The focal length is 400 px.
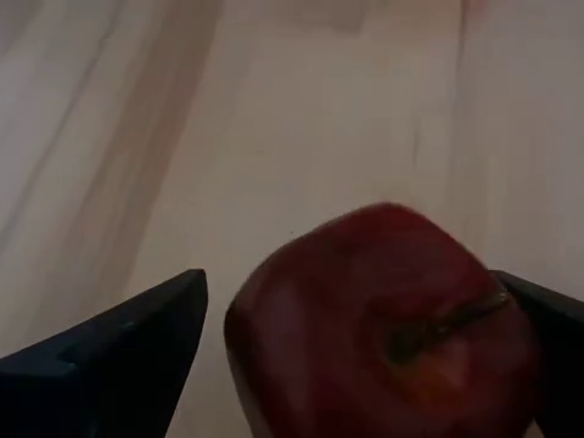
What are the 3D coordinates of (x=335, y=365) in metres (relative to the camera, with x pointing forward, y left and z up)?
(0.068, -0.008, -0.025)

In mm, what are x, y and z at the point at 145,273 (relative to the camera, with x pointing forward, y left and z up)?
(143, 52, -19)

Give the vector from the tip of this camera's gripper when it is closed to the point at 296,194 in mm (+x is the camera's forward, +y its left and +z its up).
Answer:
(43, 15, 30)

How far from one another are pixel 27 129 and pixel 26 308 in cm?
7.3

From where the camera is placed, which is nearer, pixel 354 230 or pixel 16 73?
pixel 354 230

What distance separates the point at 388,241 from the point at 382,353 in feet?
0.071

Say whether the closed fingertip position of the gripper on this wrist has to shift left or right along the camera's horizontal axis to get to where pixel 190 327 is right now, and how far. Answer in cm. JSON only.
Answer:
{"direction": "left", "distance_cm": 4.1}

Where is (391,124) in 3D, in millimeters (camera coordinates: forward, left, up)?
(161, -41, 39)

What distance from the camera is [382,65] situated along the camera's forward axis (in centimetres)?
17.1

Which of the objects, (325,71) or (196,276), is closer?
(196,276)

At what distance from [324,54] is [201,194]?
0.083 meters

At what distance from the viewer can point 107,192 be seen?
0.505 feet

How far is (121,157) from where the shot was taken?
0.159 meters

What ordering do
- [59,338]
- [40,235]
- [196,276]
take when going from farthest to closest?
[40,235] > [196,276] > [59,338]

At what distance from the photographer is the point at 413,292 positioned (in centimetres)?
7.2

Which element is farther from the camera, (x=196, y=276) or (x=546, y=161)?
(x=546, y=161)

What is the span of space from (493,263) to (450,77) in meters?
0.083

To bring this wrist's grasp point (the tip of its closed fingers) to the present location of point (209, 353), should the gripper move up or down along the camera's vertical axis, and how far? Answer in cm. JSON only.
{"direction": "down", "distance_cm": 2.5}

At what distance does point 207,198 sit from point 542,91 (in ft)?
0.490

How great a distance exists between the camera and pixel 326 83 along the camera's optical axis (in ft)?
0.553

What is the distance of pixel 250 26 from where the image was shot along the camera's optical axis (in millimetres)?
180

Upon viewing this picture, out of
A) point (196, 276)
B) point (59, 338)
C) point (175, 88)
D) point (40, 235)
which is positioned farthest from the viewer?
point (175, 88)

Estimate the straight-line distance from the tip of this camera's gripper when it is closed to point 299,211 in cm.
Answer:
4.9

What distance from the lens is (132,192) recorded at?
0.504 ft

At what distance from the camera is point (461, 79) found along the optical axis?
0.168 metres

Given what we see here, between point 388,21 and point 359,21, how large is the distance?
0.53 inches

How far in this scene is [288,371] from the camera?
6.9 centimetres
